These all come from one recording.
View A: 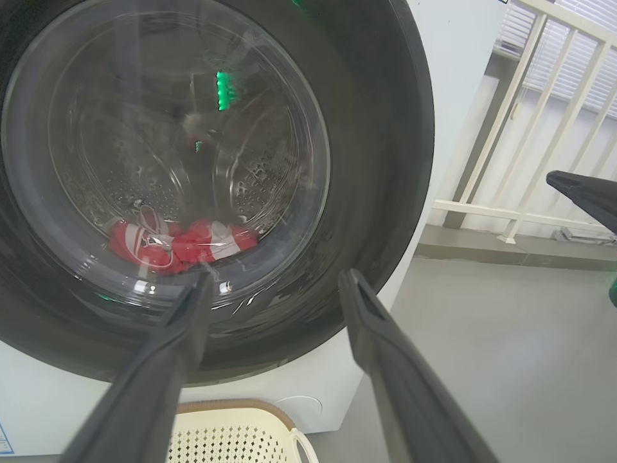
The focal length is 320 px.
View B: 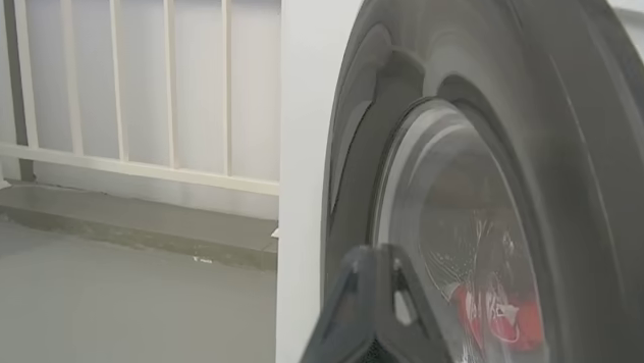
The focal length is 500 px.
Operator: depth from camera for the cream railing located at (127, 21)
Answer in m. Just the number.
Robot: 1.72
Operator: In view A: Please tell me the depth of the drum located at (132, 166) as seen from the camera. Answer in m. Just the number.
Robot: 0.37
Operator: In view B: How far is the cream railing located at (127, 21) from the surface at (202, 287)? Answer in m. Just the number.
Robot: 0.90
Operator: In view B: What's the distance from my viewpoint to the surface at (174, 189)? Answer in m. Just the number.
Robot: 1.89
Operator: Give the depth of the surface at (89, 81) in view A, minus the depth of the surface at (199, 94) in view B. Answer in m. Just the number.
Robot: -1.41
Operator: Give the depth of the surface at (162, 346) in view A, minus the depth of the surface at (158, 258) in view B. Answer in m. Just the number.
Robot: -1.66
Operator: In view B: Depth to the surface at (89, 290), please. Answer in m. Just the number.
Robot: 1.50
